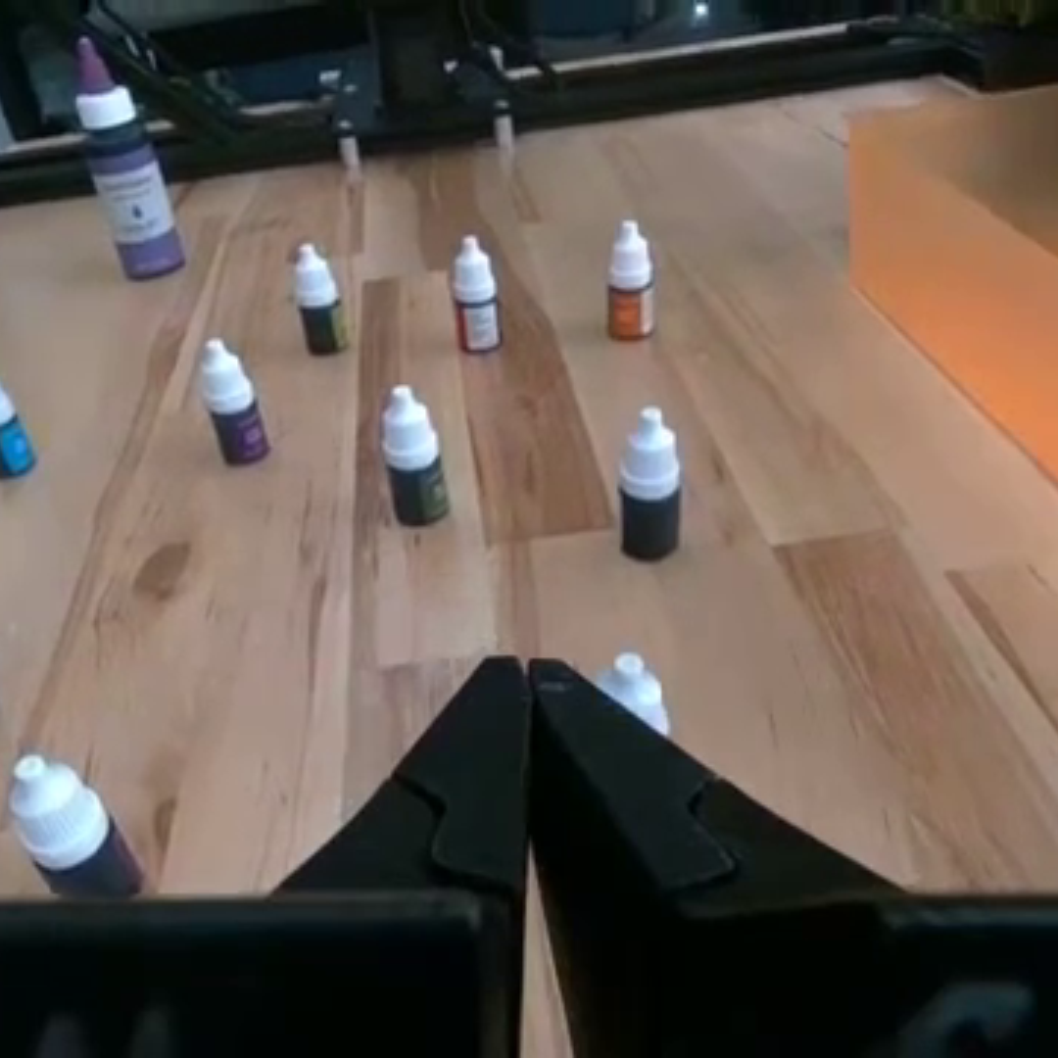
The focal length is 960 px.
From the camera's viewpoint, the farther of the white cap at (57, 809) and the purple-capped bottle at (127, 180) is the purple-capped bottle.
